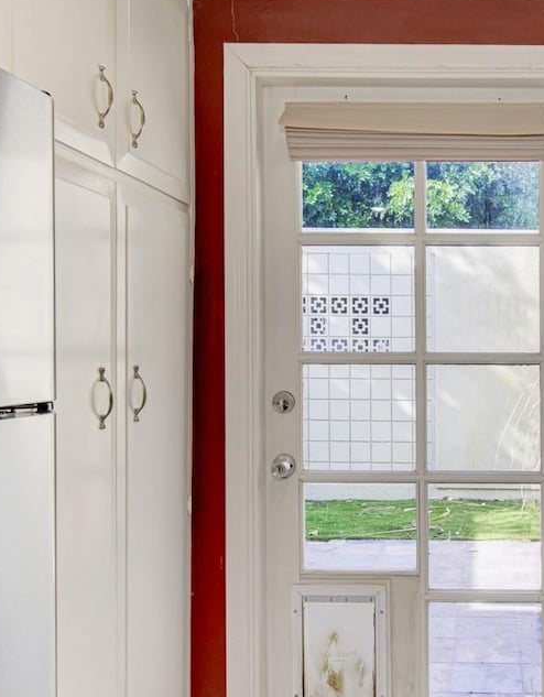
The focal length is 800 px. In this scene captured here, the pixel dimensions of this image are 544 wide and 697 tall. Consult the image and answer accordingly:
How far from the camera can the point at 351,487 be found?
7.11 feet

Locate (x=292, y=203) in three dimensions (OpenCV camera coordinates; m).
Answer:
(0.06, -0.39, 2.18)

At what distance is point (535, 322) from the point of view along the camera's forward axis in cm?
213

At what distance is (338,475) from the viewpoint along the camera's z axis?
2164 millimetres

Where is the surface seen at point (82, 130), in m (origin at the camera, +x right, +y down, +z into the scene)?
(-0.35, -0.40, 1.49)

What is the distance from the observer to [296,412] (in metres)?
2.18

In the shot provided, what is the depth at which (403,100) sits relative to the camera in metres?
2.15

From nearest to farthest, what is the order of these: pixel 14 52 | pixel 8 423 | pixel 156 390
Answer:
1. pixel 8 423
2. pixel 14 52
3. pixel 156 390

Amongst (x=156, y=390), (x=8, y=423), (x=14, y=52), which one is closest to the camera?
(x=8, y=423)

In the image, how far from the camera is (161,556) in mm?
1912

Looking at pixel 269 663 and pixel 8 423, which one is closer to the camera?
pixel 8 423

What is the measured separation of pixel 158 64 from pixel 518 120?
0.93m

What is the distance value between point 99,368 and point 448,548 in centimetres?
111

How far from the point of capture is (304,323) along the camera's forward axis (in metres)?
2.18

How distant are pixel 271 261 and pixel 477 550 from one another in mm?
956

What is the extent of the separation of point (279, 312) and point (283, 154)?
1.39 ft

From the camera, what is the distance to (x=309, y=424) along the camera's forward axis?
2179 millimetres

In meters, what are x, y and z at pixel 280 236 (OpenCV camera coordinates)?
(0.02, -0.30, 2.19)

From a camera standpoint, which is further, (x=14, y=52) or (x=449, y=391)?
(x=449, y=391)

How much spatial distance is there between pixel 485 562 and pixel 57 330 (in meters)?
1.34

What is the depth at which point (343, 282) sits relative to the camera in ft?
7.13

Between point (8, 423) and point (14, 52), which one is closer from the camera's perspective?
point (8, 423)

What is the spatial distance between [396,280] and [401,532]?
68 cm
